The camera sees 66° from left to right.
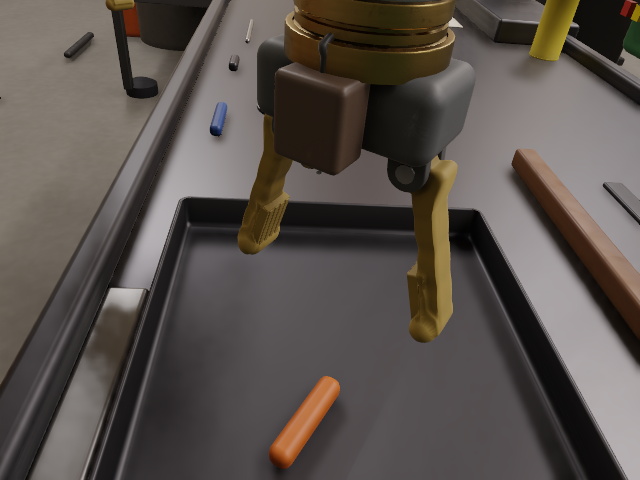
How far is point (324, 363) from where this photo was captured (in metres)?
0.418

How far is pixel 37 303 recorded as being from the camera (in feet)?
5.061

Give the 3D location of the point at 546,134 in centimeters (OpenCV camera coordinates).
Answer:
(39.2, -18.2, 85.6)

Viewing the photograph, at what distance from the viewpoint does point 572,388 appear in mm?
377

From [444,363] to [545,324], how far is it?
0.128 metres

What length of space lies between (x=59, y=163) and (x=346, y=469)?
7.442ft

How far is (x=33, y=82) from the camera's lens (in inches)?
114.66

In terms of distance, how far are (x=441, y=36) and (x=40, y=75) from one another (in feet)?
11.283

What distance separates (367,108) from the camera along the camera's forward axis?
0.195 metres

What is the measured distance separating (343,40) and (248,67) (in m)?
0.883

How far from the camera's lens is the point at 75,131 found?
8.098 feet

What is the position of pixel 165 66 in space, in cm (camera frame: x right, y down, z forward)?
(-103.2, -115.9, 330.6)

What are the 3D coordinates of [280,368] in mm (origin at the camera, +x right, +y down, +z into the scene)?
(-33, 107, 410)

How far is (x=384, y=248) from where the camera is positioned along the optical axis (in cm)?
55.2

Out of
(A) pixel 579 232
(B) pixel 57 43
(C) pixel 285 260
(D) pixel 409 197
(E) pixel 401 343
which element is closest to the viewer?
(E) pixel 401 343

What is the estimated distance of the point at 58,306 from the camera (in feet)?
1.328

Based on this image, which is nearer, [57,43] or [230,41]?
[230,41]

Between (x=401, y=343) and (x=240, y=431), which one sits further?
(x=401, y=343)

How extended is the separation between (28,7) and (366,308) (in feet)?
16.034

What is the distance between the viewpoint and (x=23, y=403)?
334mm

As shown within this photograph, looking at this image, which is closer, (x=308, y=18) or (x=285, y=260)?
(x=308, y=18)

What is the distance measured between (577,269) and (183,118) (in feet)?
1.975

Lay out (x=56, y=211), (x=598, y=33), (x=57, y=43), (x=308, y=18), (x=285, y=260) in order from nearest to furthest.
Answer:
1. (x=308, y=18)
2. (x=285, y=260)
3. (x=56, y=211)
4. (x=598, y=33)
5. (x=57, y=43)
